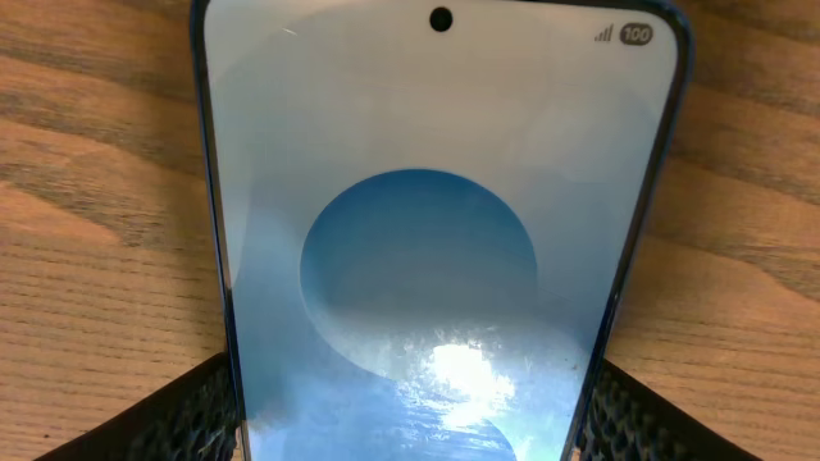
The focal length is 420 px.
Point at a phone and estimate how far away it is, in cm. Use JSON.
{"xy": [437, 132], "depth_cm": 6.6}
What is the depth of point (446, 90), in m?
0.064
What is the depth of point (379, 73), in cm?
6.3
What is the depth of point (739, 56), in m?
0.070
